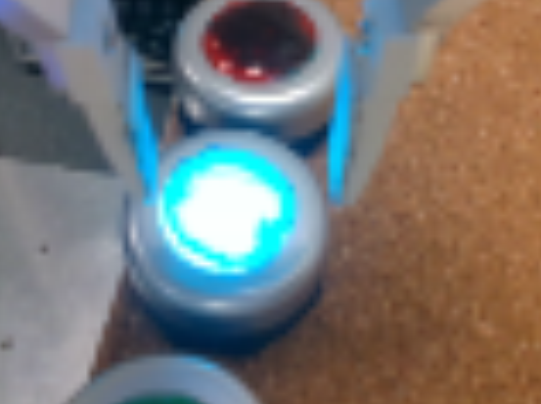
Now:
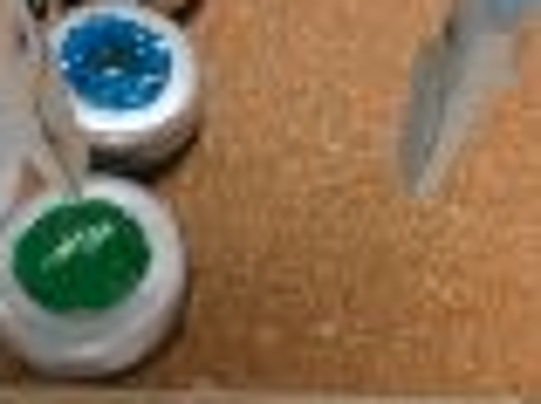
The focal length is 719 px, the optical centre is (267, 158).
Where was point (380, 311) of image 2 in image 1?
out of view
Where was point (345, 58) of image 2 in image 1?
[509, 208]
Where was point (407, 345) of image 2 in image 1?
out of view
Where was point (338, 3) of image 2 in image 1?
[504, 136]
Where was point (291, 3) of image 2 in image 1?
[444, 133]
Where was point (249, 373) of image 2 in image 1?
out of view
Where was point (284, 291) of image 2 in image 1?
out of view
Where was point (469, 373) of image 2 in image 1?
out of view
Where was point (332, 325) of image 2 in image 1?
out of view
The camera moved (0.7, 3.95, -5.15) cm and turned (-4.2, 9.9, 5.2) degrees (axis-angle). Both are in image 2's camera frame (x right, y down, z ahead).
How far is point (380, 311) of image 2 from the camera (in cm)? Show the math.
Same point in image 1: out of view, so can't triangulate
Depth ≈ 28.0 cm
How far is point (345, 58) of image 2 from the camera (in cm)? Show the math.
Same point in image 1: (509, 208)
Lens distortion: small
Corrected for the turn = (509, 208) rotated by (4.2, -9.9, -5.2) degrees = (378, 138)
Parallax in y = 138 − 58 = 80 px
Pixels from centre = 138 − 158 = -20 px
Depth = (focal length × move down − pixels from centre × move ahead) / parallax = (719 × 3.95 − (-20) × (-5.15)) / 80 = (2840.05 − 103) / 80 = 2737.05 / 80 = 34.2 cm
